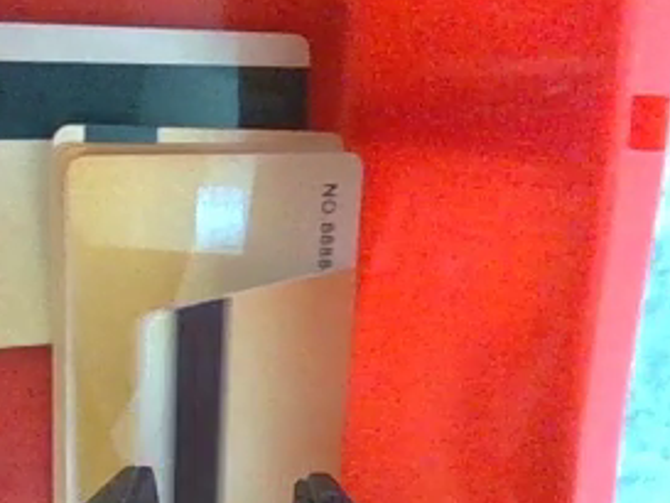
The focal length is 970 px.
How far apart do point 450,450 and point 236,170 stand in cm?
6.1

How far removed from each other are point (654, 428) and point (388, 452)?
0.096 meters

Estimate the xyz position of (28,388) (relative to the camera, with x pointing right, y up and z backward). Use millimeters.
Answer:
(-56, -25, -171)

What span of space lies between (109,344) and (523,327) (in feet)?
0.217

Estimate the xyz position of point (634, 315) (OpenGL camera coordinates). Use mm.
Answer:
(44, -10, -146)

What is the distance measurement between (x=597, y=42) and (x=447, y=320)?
0.051 m

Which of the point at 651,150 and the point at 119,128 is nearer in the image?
the point at 651,150

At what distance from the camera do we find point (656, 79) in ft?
0.462

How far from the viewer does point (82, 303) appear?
152 mm

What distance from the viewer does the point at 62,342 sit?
0.502 feet

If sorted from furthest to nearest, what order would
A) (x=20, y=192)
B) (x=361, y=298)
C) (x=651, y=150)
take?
(x=361, y=298), (x=20, y=192), (x=651, y=150)

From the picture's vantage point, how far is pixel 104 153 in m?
0.154

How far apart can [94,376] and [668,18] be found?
100 mm

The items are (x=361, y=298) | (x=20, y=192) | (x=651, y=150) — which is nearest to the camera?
(x=651, y=150)

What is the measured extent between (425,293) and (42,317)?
0.068m

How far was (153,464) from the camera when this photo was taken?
153 mm

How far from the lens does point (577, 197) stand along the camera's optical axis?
145 mm

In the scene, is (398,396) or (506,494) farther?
(398,396)

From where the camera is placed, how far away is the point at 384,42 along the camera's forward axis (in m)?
0.181

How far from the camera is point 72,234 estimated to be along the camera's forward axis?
0.151 metres

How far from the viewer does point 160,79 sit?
0.561 feet

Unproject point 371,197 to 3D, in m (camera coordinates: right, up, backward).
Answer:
(0.007, 0.010, -0.184)

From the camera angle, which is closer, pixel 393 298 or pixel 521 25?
pixel 521 25
